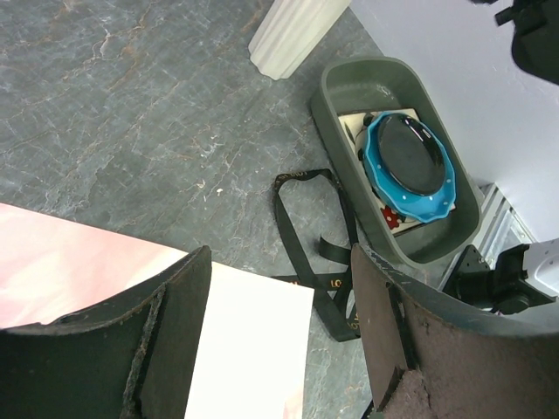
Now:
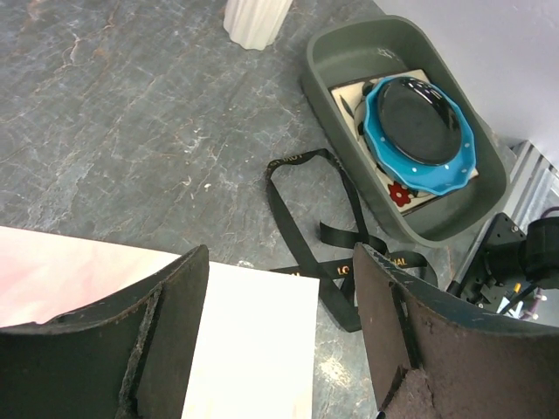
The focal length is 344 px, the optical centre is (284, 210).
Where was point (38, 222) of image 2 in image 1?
[55, 207]
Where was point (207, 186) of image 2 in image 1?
[219, 191]
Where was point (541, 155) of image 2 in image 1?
[503, 198]
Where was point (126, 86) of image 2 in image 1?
[150, 86]
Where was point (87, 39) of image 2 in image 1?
[118, 36]
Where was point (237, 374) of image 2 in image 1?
[235, 375]
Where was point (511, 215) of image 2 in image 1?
[478, 248]
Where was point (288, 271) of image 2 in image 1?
[287, 280]
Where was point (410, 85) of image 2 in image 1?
[406, 121]
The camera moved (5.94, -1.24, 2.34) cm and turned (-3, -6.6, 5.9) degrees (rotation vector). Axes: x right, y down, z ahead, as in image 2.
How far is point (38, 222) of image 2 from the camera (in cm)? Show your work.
In image 1: (55, 207)
Lens distortion: small
With the camera's turn undone = (55, 207) rotated by (3, 6.6, -5.9) degrees = (108, 210)
Disparity in x = 108 - 38 = 70 px
Pixels from centre = 108 - 284 = -176 px
Depth = (focal length * move right - pixels from centre * move ahead) / disparity = (344 * 5.94 - (-176) * 2.34) / 70 = (2043.36 - (-411.84)) / 70 = 2455.2 / 70 = 35.1 cm
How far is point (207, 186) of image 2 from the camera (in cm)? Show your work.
In image 1: (219, 191)
Lens distortion: small
With the camera's turn undone = (219, 191) rotated by (3, 6.6, -5.9) degrees = (257, 178)
Disparity in x = 257 - 207 = 50 px
Pixels from centre = 257 - 284 = -27 px
Depth = (focal length * move right - pixels from centre * move ahead) / disparity = (344 * 5.94 - (-27) * 2.34) / 50 = (2043.36 - (-63.18)) / 50 = 2106.54 / 50 = 42.1 cm
